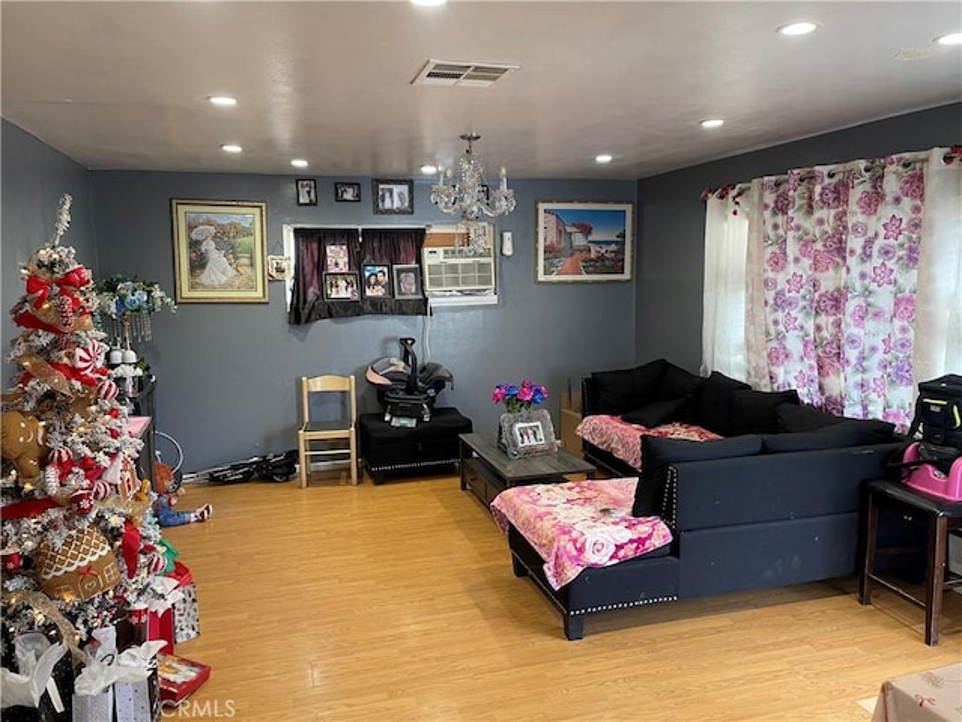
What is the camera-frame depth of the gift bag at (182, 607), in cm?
327.3
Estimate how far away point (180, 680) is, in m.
2.85
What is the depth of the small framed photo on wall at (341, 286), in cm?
608.2
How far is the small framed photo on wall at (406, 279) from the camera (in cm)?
623.0
